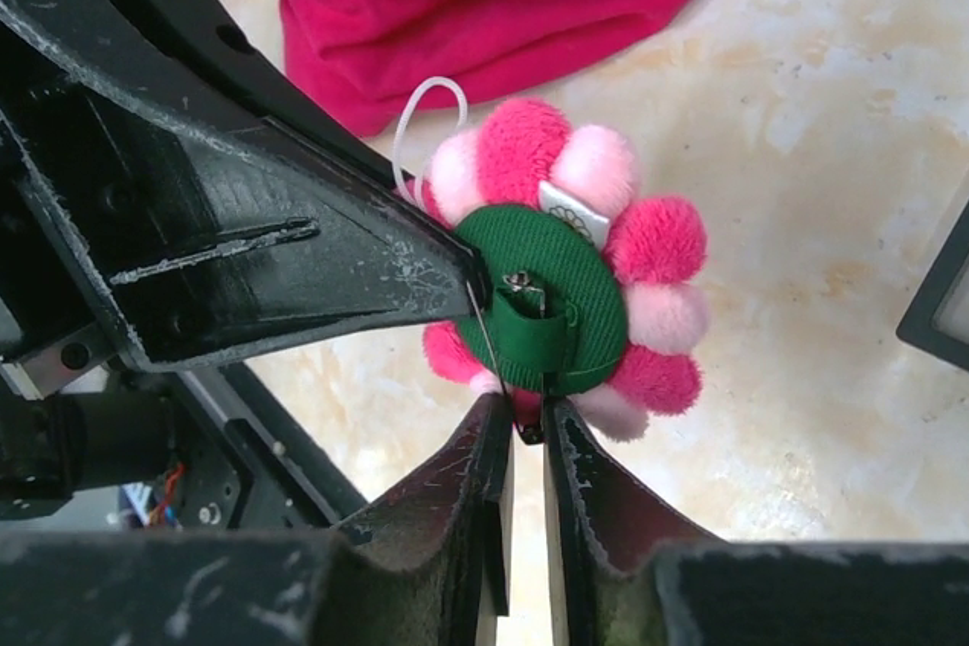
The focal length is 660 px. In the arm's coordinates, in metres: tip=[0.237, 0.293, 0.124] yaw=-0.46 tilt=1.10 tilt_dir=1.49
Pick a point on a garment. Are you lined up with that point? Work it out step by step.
Garment: pixel (496, 14)
Where the gripper would land, going straight down: (710, 398)
Gap right in the image ≈ -0.076 m
Gap up in the image ≈ 0.158 m
Image right, in the arm's axes = (cos(yaw), sin(yaw)) = (cos(-0.46), sin(-0.46)) = (0.896, -0.444)
Image up, in the arm's axes = (-sin(yaw), cos(yaw)) = (0.444, 0.896)
Move = gap right · image right + gap up · image up = -0.076 · (0.896, -0.444) + 0.158 · (0.444, 0.896) = (0.002, 0.175) m
Goal = tip + move = (0.237, 0.293) + (0.002, 0.175) = (0.239, 0.468) m
Length of the move = √(0.002² + 0.175²) = 0.175 m
Lined up (within 0.02 m)? 0.175 ≥ 0.02, so no
